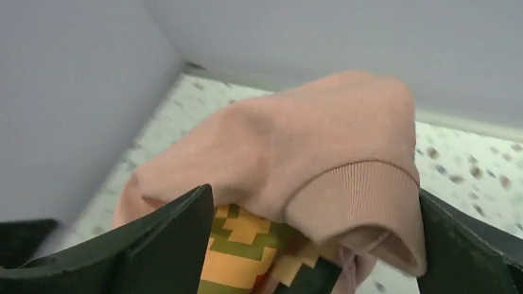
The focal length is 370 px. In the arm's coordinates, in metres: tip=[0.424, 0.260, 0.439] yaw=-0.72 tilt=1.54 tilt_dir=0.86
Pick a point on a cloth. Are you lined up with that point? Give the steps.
Cloth: pixel (312, 160)
Spot straight below the gripper: (306, 194)
Offset right in the picture ≈ 0.007 m
Offset up in the picture ≈ 0.002 m
Picture right, in the arm's axes = (cos(yaw), sin(yaw)) = (cos(-0.72), sin(-0.72)) = (0.752, -0.659)
Picture up, in the arm's axes = (-sin(yaw), cos(yaw)) = (0.659, 0.752)
Move = offset right × picture right + offset up × picture up = 0.007 × (0.752, -0.659) + 0.002 × (0.659, 0.752) = (0.007, -0.003) m
New position = tip + move = (0.424, 0.260) + (0.007, -0.003) = (0.431, 0.257) m
Length of the move = √(0.007² + (-0.003)²) = 0.008 m
Lined up (within 0.02 m)? 0.008 < 0.02, so yes
